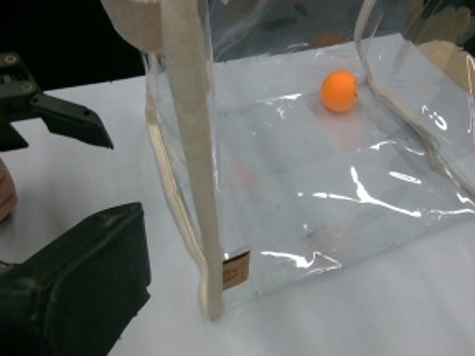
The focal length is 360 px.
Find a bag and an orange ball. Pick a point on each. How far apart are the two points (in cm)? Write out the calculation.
Bag: pixel (305, 187), depth ~ 30.6 cm
Orange ball: pixel (338, 86), depth ~ 34.5 cm
Difference in the image plane ~ 10.4 cm
Depth difference = 34.5 - 30.6 = 3.9 cm
Straight-line distance = sqrt(difference in the image plane**2 + depth difference**2) = sqrt(10.4**2 + 3.9**2) = 11.1 cm
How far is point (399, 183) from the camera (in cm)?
31.4
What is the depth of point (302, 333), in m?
0.231
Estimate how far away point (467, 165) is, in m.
0.315
